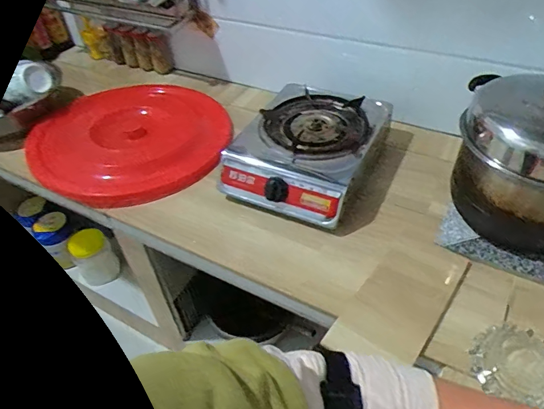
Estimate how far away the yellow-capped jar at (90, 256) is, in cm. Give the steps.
Edges: (80, 230), (108, 283)
Real size ≈ 20.5 cm
Size in the image = sqrt((108 - 80)^2 + (283 - 230)^2) = 60 px
Focal length ≈ 430 px
Distance = focal length * real size / size in the image = 430 * 20.5 / 60 = 146.9 cm
